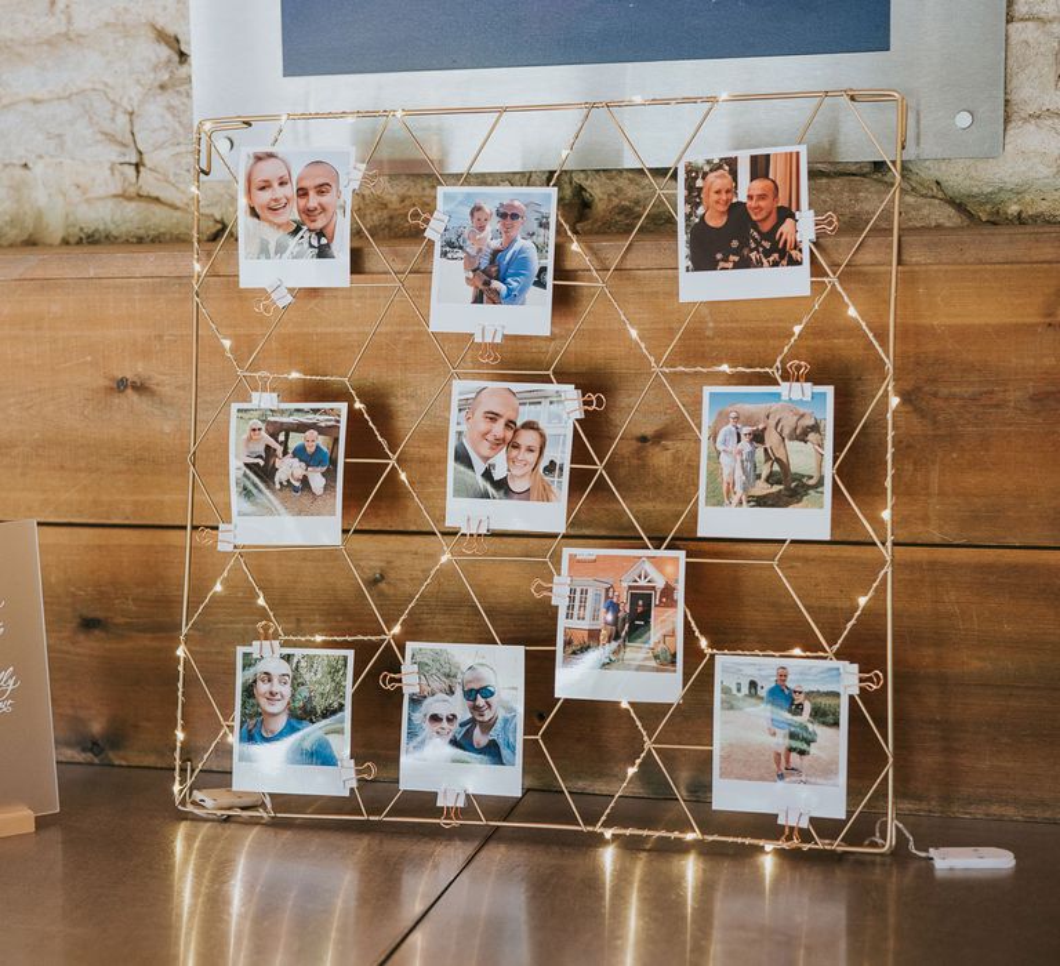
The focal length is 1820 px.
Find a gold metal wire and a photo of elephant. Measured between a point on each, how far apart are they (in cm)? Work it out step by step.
Gold metal wire: pixel (594, 465), depth ≈ 134.4 cm
Photo of elephant: pixel (765, 464), depth ≈ 127.8 cm
Difference in the image plane ≈ 11.8 cm
Depth difference = 134.4 - 127.8 = 6.6 cm
Straight-line distance = sqrt(difference in the image plane^2 + depth difference^2) = sqrt(11.8^2 + 6.6^2) = 13.5 cm
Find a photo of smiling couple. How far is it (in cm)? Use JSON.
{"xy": [509, 453], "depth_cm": 130.9}
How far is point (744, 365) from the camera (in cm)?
132.6
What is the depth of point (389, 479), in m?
1.383
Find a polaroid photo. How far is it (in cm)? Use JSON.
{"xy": [780, 734], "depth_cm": 127.1}
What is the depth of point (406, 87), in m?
1.381
